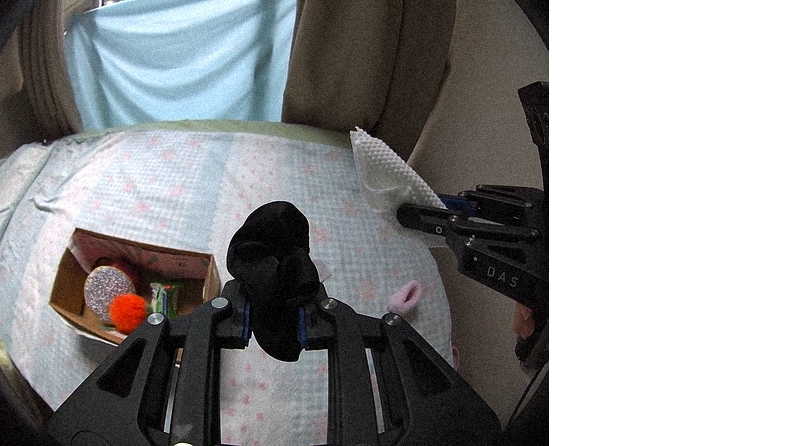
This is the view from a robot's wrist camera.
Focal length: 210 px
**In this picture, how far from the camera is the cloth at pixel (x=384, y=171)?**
13.6 centimeters

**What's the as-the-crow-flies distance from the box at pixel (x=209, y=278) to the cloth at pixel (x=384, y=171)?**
24.6 centimeters

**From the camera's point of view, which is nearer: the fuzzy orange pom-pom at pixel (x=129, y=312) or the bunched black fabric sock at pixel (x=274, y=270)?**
the bunched black fabric sock

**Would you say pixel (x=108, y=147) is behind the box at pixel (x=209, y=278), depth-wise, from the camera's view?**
yes

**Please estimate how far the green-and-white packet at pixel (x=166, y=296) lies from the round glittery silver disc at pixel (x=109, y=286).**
11.2 centimeters

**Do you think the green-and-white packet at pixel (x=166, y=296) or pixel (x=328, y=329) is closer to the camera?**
pixel (x=328, y=329)

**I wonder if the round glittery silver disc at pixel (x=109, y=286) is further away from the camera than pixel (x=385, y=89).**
no

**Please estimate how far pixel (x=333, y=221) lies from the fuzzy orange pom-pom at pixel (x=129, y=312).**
44.4 centimeters

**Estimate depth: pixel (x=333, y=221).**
46.8 centimeters

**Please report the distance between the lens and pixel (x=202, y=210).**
45.7 centimeters

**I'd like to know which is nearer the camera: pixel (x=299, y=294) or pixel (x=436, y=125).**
pixel (x=299, y=294)

